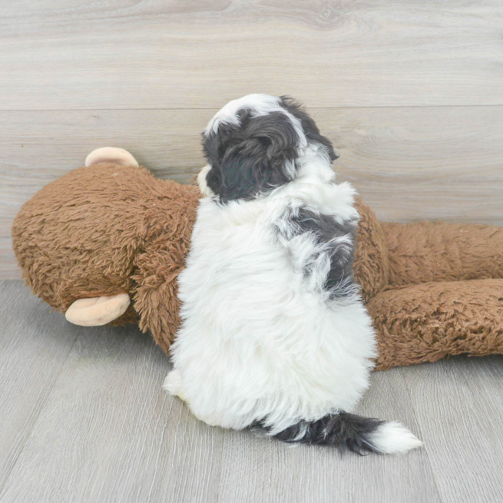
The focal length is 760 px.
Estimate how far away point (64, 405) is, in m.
0.701
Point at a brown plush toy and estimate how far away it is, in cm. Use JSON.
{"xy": [395, 267], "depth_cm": 78.8}
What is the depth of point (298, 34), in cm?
77.5
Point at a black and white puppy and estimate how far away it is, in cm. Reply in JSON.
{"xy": [275, 288], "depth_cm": 62.5}
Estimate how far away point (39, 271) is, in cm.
74.3
